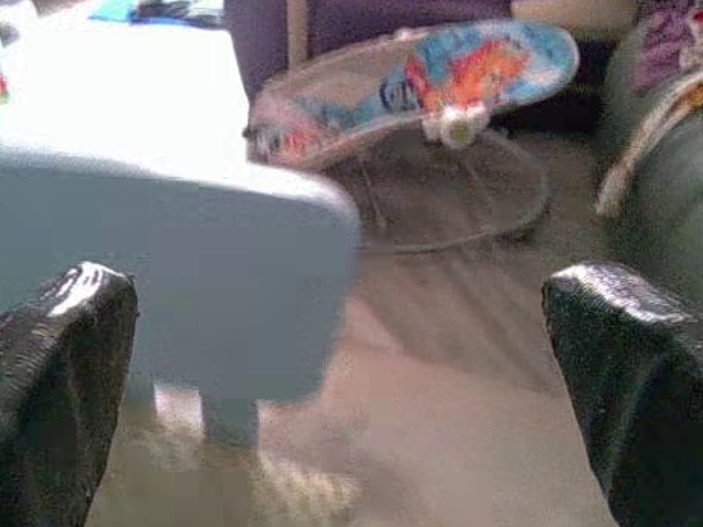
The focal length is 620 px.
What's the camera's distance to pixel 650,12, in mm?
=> Pixel 650,12 sits about 1235 mm away.
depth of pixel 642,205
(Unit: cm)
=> The camera is 104.8 cm from pixel 642,205.
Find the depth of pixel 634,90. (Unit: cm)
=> Pixel 634,90 sits about 114.7 cm away.
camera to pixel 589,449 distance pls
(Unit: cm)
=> The camera is 9.4 cm from pixel 589,449.
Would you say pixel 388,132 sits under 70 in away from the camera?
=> yes
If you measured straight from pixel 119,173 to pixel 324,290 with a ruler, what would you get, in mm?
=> They're about 163 mm apart.
